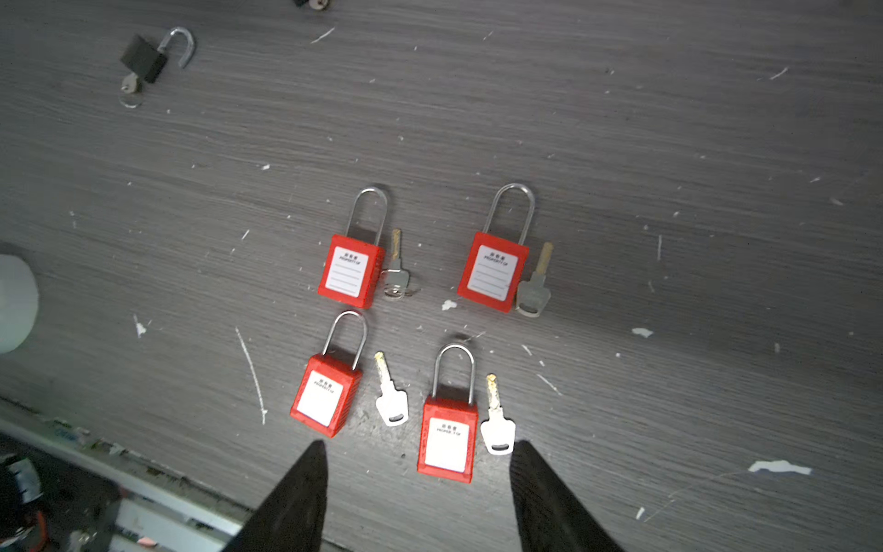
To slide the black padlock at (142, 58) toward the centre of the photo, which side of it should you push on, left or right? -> left
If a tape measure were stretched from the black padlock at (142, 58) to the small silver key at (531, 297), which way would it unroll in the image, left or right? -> right
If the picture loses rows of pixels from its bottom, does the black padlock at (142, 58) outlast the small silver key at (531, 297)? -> yes
